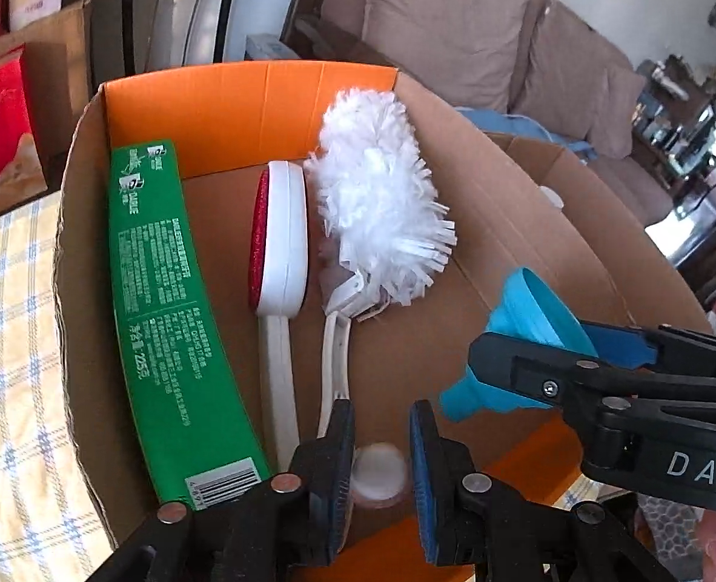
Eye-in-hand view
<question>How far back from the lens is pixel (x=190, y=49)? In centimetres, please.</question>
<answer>roughly 74.9 cm</answer>
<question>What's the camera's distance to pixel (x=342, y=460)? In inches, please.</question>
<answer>roughly 3.5 in</answer>
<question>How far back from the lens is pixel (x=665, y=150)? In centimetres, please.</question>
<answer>roughly 153.0 cm</answer>
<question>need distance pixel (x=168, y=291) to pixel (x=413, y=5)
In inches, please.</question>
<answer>roughly 33.6 in</answer>
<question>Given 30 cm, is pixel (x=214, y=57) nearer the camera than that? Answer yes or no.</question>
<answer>no</answer>
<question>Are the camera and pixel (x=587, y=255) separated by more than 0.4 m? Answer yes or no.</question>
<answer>no</answer>
